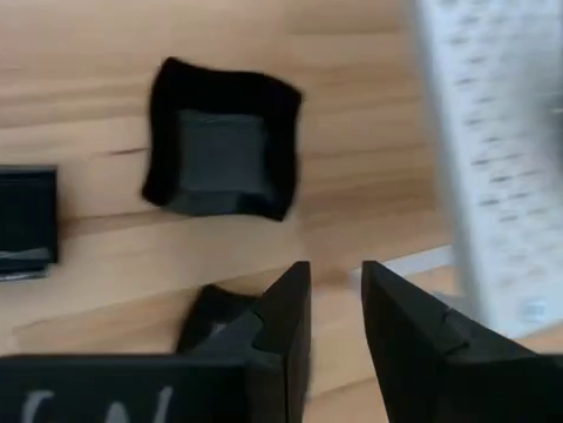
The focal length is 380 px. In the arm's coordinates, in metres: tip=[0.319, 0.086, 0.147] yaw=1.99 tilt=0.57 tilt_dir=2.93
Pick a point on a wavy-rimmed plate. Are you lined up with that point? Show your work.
Wavy-rimmed plate: at (223, 140)
Spot straight below the gripper: (238, 267)
Error right in the image ≈ -0.013 m
Error up in the image ≈ 0.084 m
Image right, in the arm's axes = (cos(yaw), sin(yaw)) = (cos(1.99), sin(1.99)) = (-0.407, 0.913)
Image up, in the arm's axes = (-sin(yaw), cos(yaw)) = (-0.913, -0.407)
Move = error right × image right + error up × image up = -0.013 × (-0.407, 0.913) + 0.084 × (-0.913, -0.407) = (-0.071, -0.046) m
Target = tip + move = (0.319, 0.086) + (-0.071, -0.046) = (0.248, 0.040) m
Distance to move = √((-0.071)² + (-0.046)²) = 0.085 m
Lined up (within 0.02 m)? 0.085 ≥ 0.02, so no
